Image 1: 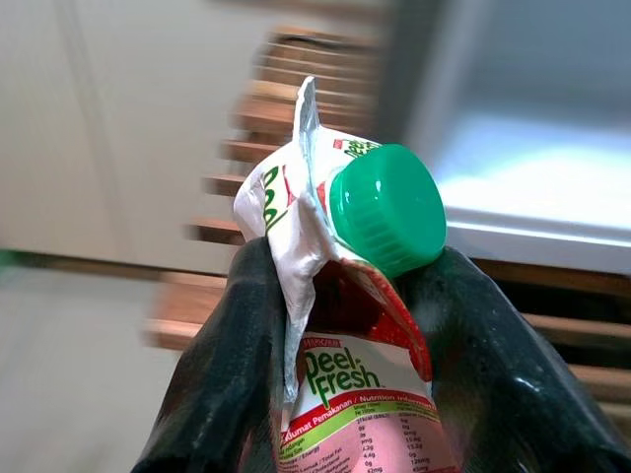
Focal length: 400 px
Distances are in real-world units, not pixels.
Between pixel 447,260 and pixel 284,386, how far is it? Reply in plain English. The distance is about 1.7 in.
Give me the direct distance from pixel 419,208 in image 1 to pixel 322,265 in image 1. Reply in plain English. Approximately 0.9 in.
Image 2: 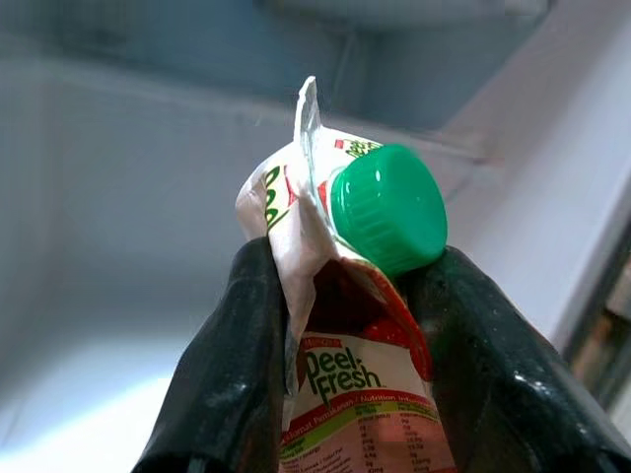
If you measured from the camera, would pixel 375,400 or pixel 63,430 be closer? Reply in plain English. Pixel 375,400, by the look of it.
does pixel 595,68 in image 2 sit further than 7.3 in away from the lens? Yep
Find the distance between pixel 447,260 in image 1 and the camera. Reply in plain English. Estimated at 3.2 in.
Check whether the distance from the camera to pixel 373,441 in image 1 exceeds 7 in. Nope
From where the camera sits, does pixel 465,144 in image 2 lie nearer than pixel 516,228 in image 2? Nope
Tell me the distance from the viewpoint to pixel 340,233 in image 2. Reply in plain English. Maybe 2.9 in.
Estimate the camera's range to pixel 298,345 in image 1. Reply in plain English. That's 3.2 in.
